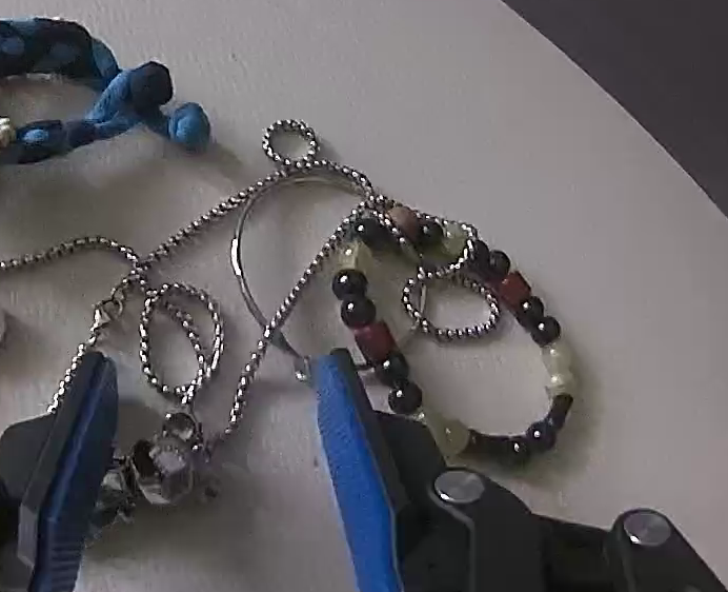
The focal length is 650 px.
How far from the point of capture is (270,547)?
116 millimetres

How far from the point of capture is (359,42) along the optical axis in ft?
0.567

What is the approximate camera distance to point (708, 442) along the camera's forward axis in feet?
0.558

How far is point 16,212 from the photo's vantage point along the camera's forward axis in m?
0.117

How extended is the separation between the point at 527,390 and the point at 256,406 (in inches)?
2.61

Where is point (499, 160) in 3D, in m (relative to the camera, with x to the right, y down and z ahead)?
(0.039, -0.036, 0.176)

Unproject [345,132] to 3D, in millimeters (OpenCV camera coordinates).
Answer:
(-4, -41, 159)

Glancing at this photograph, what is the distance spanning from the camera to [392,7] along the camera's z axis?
0.185 metres

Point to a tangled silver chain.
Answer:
(187, 312)

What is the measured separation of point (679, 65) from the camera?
1.713 ft

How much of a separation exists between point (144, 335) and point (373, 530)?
62mm

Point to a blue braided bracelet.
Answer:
[0, 101]

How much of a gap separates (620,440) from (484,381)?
4.5 centimetres

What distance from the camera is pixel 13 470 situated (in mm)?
77

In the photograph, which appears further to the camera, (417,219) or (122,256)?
(417,219)

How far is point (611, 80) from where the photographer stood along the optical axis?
571mm

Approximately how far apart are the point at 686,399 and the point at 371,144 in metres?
0.118

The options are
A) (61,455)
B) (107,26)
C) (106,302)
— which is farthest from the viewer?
(107,26)

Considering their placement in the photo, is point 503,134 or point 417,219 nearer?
point 417,219

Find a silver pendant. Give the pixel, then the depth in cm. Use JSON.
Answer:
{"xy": [163, 466], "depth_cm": 11.1}
